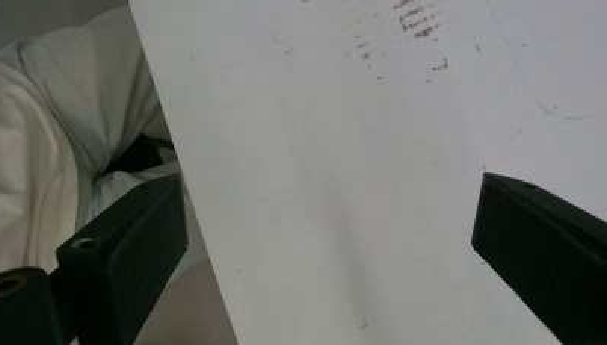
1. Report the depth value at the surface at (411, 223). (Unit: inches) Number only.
10.6
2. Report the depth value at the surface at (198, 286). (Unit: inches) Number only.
36.0
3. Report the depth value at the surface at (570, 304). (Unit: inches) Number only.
2.6
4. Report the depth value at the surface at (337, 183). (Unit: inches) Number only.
10.8
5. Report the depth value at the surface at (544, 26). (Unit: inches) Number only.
11.1
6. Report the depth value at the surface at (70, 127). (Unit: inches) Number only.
16.8
